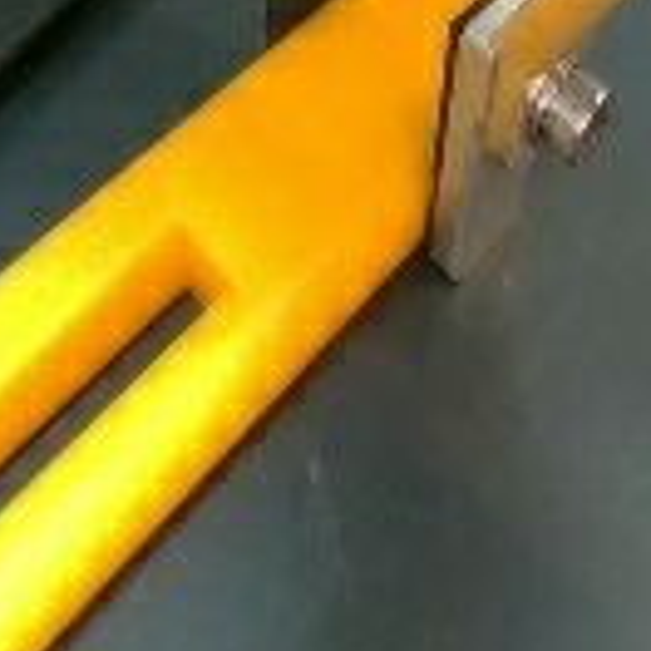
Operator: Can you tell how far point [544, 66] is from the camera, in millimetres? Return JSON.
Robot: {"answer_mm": 122}
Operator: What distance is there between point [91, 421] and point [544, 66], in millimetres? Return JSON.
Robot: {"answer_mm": 87}
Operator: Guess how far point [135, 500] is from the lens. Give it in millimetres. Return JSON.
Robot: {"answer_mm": 117}
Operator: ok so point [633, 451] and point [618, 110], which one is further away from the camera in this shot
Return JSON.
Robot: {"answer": "point [618, 110]"}
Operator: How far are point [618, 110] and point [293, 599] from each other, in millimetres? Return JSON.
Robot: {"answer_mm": 102}
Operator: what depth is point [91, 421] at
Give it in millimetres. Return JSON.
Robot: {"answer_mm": 132}
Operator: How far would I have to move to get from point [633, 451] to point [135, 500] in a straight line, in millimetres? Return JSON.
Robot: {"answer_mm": 79}
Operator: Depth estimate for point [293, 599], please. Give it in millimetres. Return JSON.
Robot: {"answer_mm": 114}
